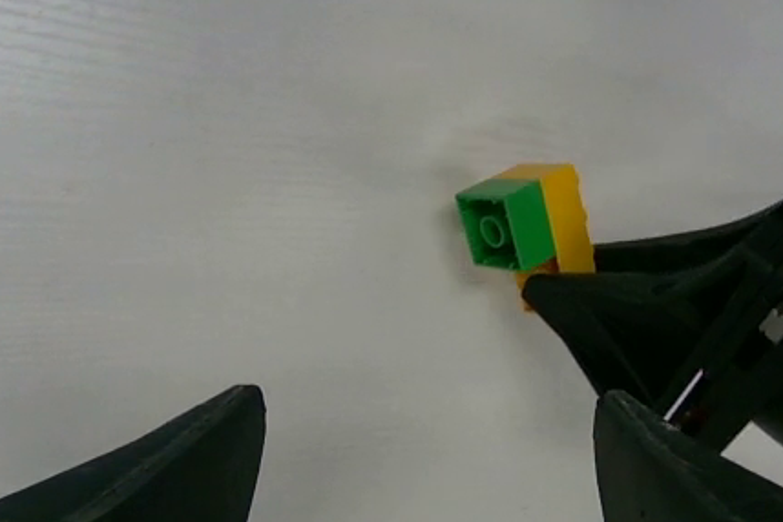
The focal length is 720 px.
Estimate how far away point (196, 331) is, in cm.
27.1
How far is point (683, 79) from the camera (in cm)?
37.7
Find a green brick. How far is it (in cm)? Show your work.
Pixel: (504, 210)
Opposite edges: (496, 180), (516, 269)
Apparent size = √((516 − 496)² + (269 − 180)²) = 91 px
Actual size ≈ 3.6 cm
Distance from the camera = focal length × actual size ÷ apparent size = 720 × 3.6 ÷ 91 = 28.5 cm
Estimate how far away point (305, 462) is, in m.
0.301
